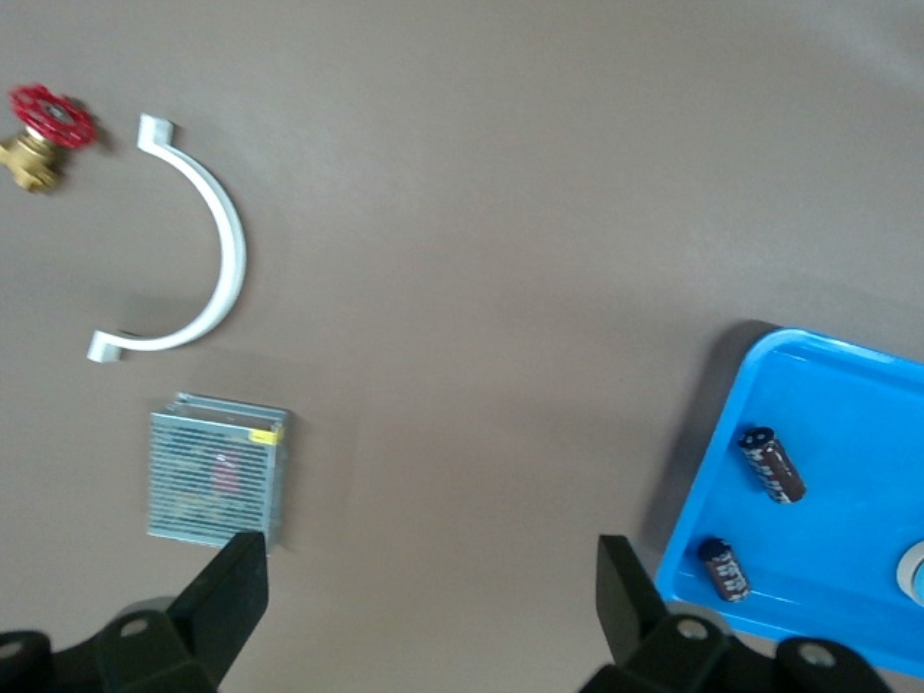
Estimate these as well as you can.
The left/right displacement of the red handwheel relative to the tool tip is 286 mm to the left.
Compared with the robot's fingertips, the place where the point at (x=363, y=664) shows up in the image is lower.
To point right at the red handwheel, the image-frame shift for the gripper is up.
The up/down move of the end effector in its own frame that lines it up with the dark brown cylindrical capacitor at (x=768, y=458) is 48 mm down.
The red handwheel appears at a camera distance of 391 mm.
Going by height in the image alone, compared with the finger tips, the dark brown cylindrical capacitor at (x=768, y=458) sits higher.
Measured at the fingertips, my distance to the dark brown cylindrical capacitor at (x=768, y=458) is 382 mm.
